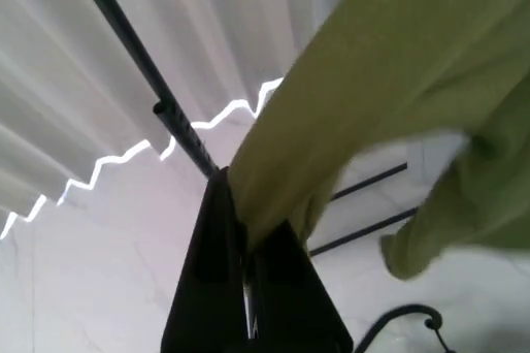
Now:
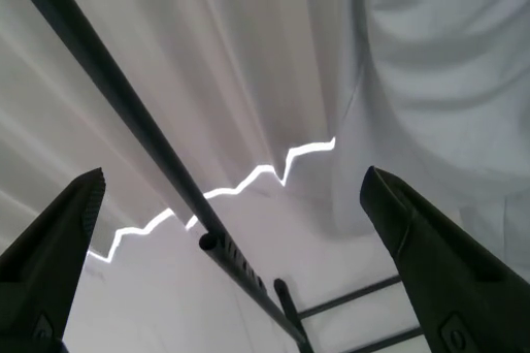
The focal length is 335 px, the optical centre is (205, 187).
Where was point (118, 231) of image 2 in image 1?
[98, 161]
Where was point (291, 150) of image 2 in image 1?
[264, 84]
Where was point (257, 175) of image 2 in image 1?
[231, 111]
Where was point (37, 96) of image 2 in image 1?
[10, 16]
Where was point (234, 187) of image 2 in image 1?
[209, 121]
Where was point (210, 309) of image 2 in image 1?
[187, 227]
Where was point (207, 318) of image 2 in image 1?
[184, 235]
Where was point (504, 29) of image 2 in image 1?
out of view
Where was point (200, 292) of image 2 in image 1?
[177, 213]
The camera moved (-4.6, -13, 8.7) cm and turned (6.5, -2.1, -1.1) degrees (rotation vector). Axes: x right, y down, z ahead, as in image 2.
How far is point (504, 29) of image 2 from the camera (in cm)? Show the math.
Match in image 1: out of view, so can't triangulate
Depth by eye ≈ 31.2 cm
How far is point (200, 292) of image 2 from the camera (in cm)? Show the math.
Match in image 1: (177, 213)
Lens distortion: small
Without the rotation = (177, 213) rotated by (-6.5, 2.1, 1.1) degrees = (188, 251)
Parallax in y = 251 - 292 = -41 px
Pixels from centre = 251 - 187 = 64 px
Depth = (focal length * move down - pixels from centre * move ahead) / parallax = (335 * (-13) - 64 * 8.7) / (-41) = (-4355 - 556.8) / (-41) = -4911.8 / (-41) = 119.8 cm
